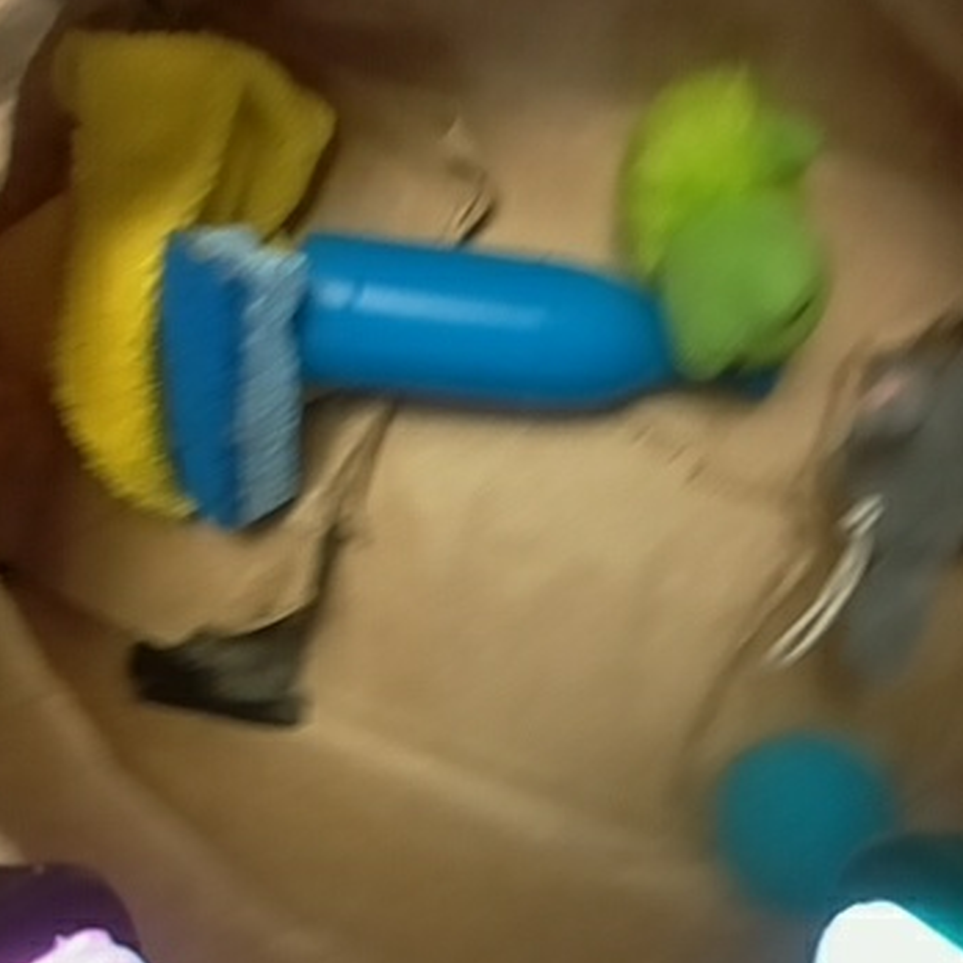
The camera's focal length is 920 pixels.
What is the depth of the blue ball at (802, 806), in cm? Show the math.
True size ~ 3.9 cm
Edges: (735, 882), (855, 747)
Size in the image = sqrt((855 - 735)**2 + (882 - 747)**2) = 181 px
Distance from the camera = focal length * true size / size in the image = 920 * 3.9 / 181 = 19.8 cm
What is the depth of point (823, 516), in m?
0.220
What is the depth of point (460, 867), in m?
0.225
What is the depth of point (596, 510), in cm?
22.6
